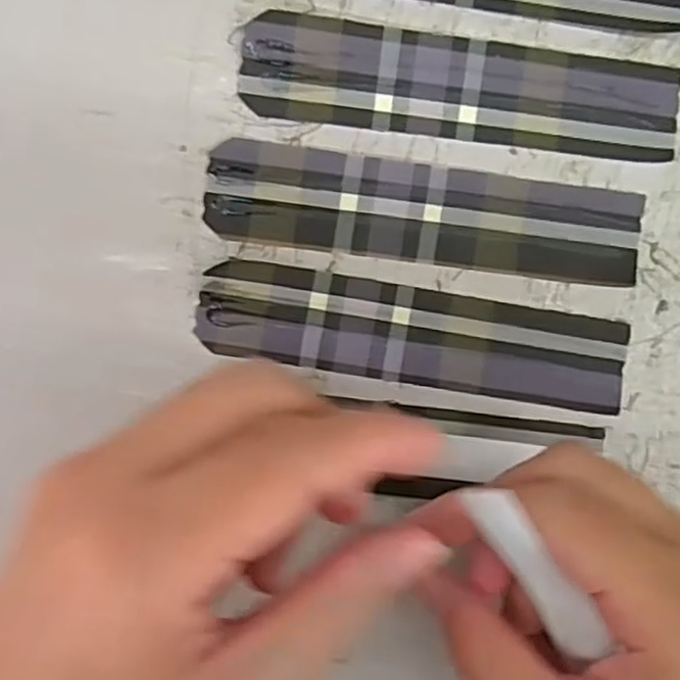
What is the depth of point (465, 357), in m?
0.24
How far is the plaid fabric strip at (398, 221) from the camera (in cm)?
23.8
